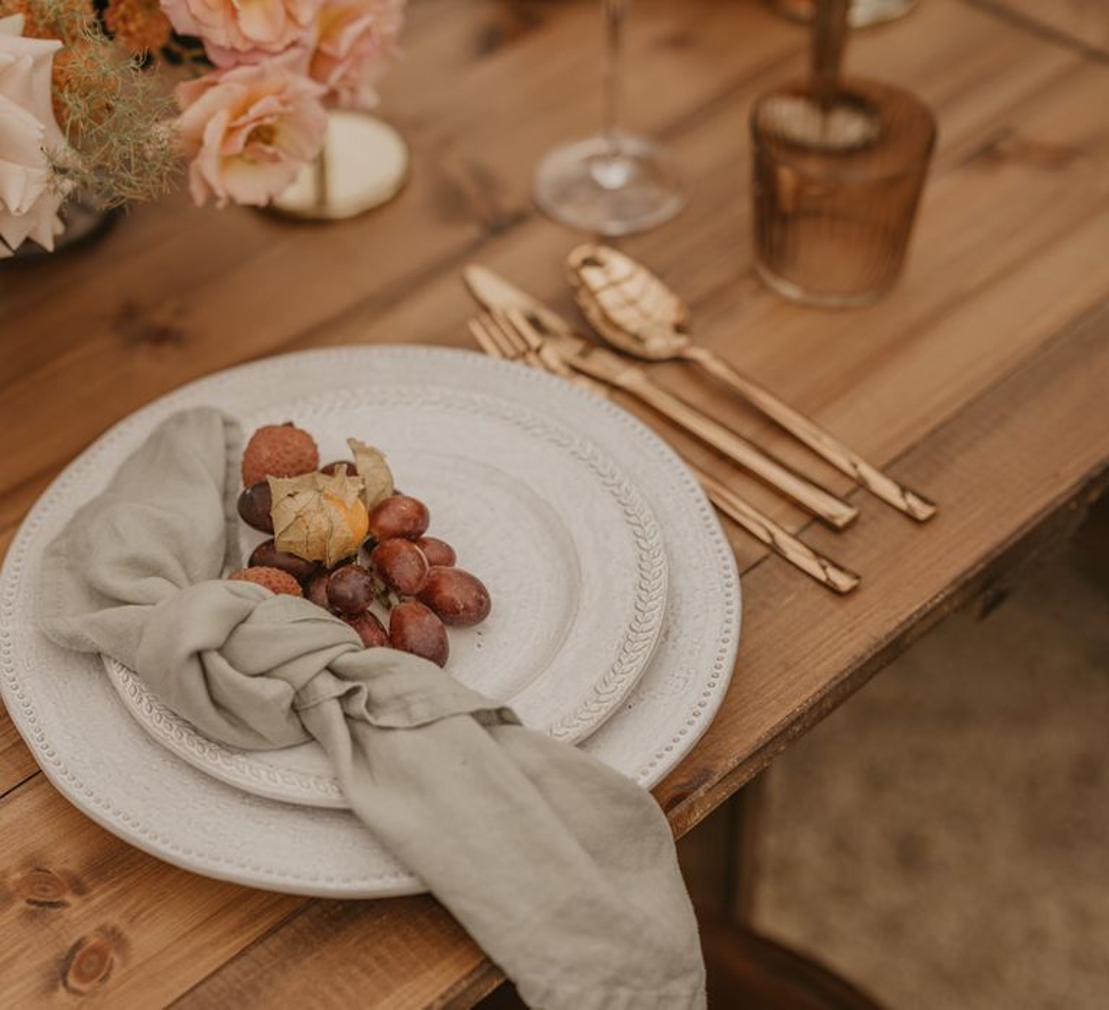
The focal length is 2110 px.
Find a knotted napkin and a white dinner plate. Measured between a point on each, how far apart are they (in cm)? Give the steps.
Knotted napkin: at (381, 738), depth ≈ 72.0 cm
White dinner plate: at (507, 540), depth ≈ 81.0 cm
Difference in the image plane ≈ 7.8 cm
Depth difference = 81.0 - 72.0 = 9.0 cm
Distance = √(difference in the image plane² + depth difference²) = √(7.8² + 9.0²) = 11.9 cm
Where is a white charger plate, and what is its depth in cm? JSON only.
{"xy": [306, 833], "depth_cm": 72.1}
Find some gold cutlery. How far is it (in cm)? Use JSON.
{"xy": [647, 393], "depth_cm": 89.4}
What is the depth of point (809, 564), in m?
0.825
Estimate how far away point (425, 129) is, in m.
1.058
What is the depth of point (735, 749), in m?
0.767
